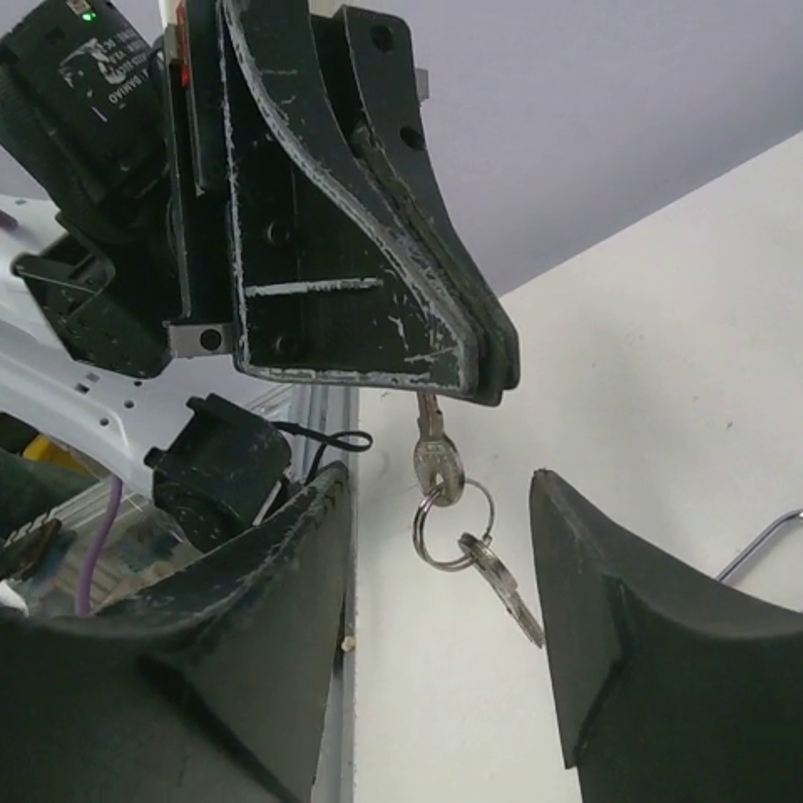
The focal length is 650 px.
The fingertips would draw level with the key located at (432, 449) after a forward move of 6mm.
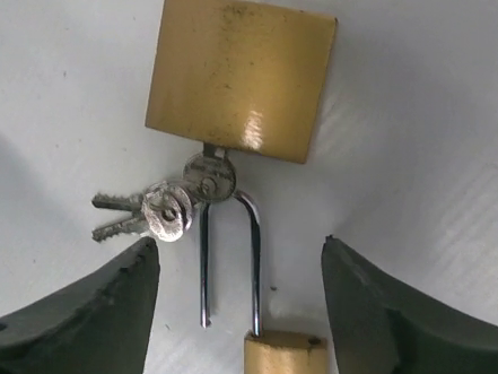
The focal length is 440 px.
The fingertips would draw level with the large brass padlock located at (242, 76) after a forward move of 33mm.
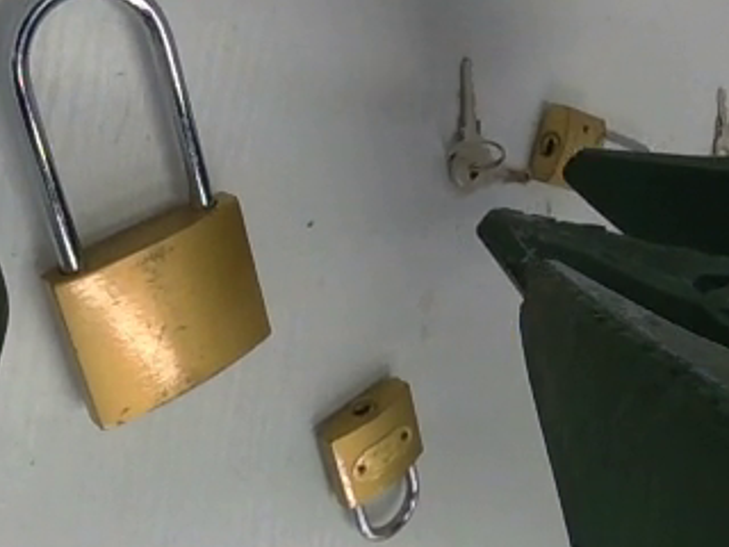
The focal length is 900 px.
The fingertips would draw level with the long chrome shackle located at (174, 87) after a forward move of 84mm.
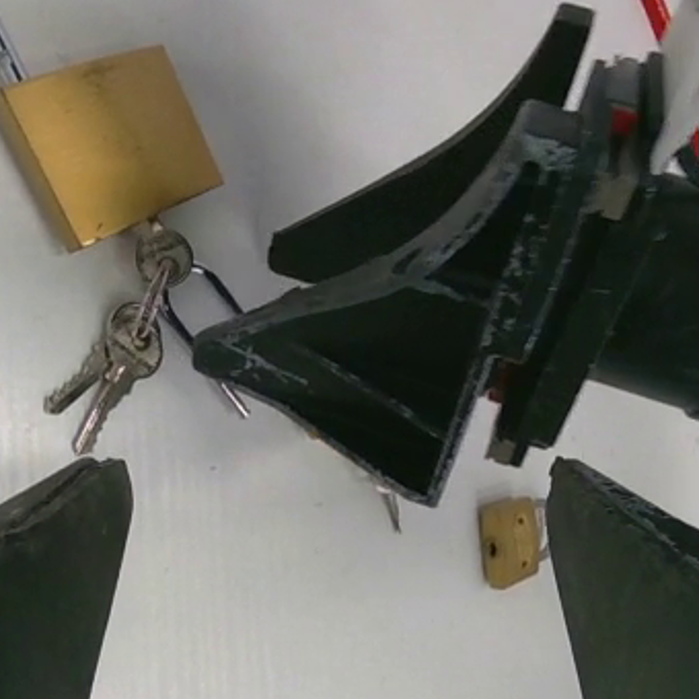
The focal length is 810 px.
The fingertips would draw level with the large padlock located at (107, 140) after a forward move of 108mm.
